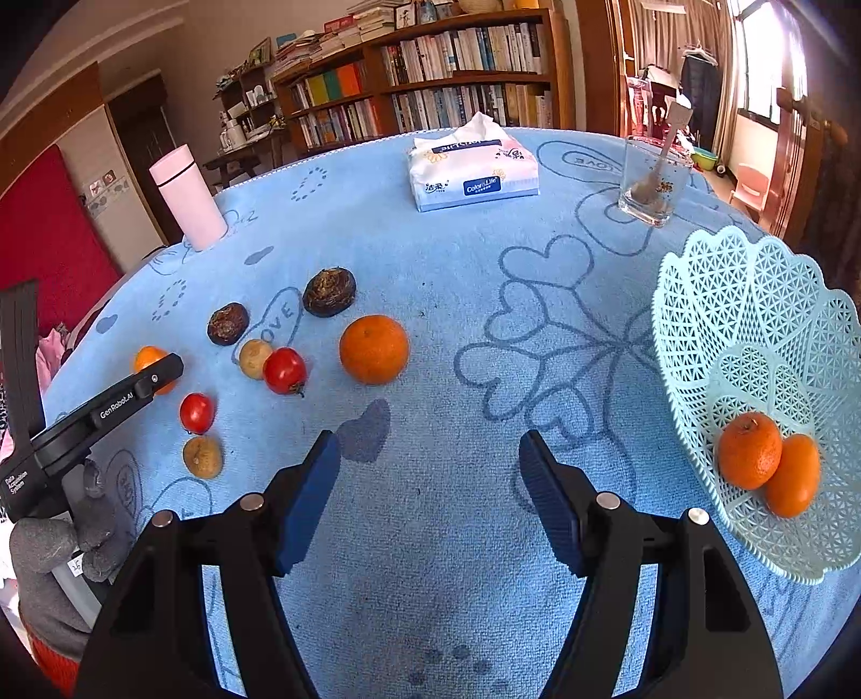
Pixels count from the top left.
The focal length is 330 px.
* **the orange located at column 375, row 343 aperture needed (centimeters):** 3.9
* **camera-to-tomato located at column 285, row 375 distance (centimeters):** 18.4
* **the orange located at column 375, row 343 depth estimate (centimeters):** 17.3
